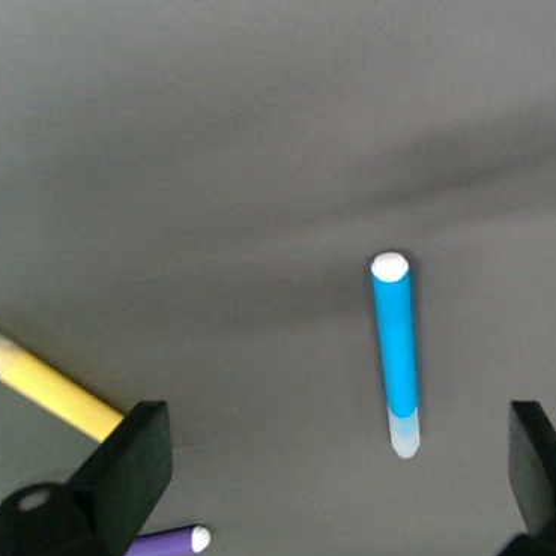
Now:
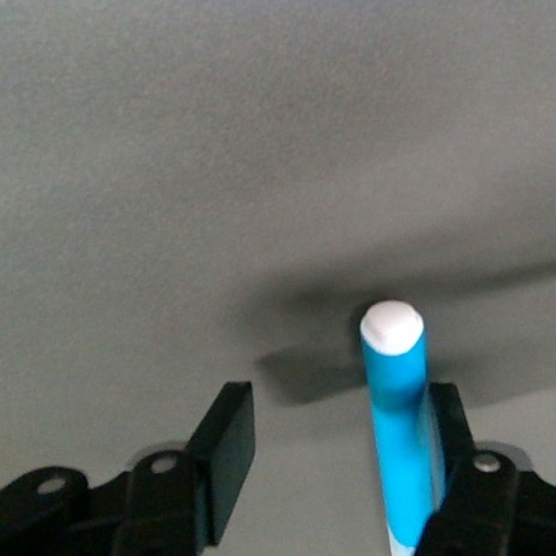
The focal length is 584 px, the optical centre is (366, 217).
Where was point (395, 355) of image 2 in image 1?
[391, 282]
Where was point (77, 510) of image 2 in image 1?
on the gripper
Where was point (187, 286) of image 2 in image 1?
[265, 245]
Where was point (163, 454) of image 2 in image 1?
on the gripper
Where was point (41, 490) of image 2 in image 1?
on the gripper
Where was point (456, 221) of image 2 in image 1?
[423, 206]
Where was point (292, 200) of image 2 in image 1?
[329, 194]
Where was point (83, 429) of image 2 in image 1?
[189, 341]
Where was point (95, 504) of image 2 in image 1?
on the gripper
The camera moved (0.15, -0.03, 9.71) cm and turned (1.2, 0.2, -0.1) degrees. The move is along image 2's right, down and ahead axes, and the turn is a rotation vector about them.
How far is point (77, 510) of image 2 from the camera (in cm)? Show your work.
In image 1: it moves with the camera, so can't triangulate
Depth by eye ≈ 10.6 cm
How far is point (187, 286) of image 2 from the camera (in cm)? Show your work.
In image 1: (265, 245)
Lens distortion: small
With the camera's turn undone = (265, 245) rotated by (-1.2, -0.2, 0.1) degrees = (263, 257)
Disparity in x = 263 - 187 = 76 px
Pixels from centre = 263 - 366 = -103 px
Depth = (focal length * move right - pixels from centre * move ahead) / disparity = (584 * 0.15 - (-103) * 9.71) / 76 = (87.6 - (-1000.13)) / 76 = 1087.73 / 76 = 14.3 cm
